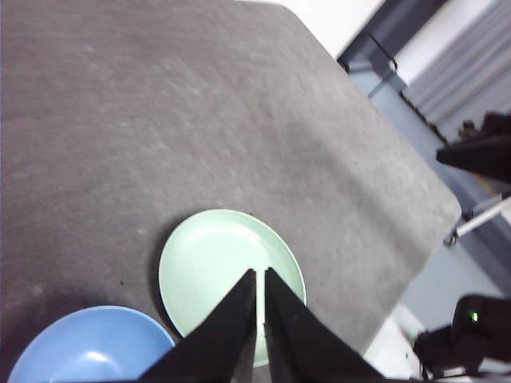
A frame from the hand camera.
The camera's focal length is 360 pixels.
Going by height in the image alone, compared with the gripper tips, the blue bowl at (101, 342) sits lower.
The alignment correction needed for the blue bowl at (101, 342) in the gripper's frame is 153 millimeters left and 186 millimeters down.
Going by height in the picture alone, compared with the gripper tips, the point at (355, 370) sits lower.
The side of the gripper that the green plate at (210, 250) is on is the left.
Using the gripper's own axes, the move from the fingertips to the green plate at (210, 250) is 68 millimeters left, 167 millimeters down and 311 millimeters forward.
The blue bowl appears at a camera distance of 348 millimeters.
